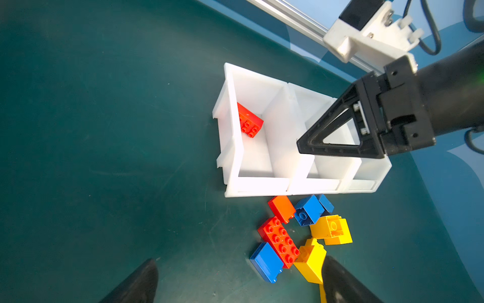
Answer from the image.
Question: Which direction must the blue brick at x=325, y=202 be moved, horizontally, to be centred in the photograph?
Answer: Left.

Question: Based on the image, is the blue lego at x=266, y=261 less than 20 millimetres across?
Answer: No.

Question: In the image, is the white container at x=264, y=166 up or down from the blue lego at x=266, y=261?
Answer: Up.

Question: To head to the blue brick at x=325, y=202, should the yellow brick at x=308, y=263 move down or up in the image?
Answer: Up.

